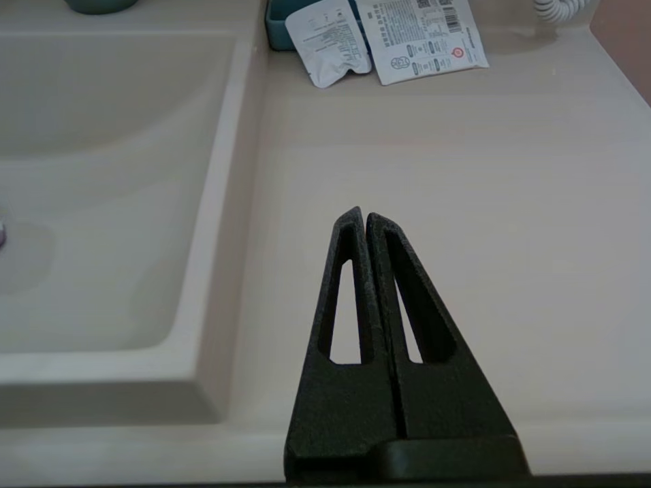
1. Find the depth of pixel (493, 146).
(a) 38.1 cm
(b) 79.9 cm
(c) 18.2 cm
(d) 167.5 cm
(a) 38.1 cm
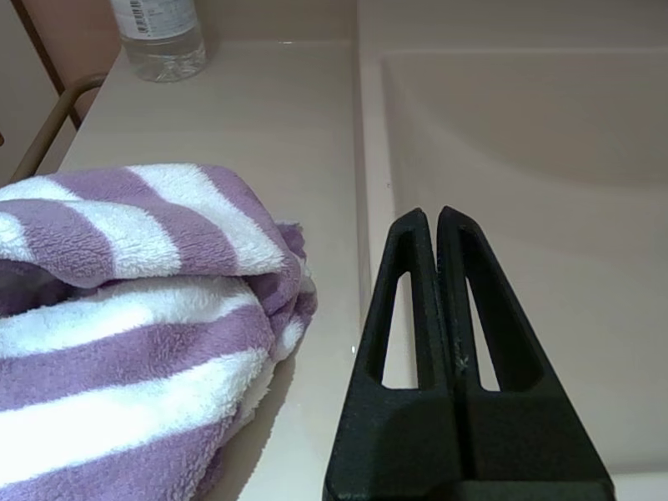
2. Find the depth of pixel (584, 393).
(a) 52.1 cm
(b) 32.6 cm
(b) 32.6 cm
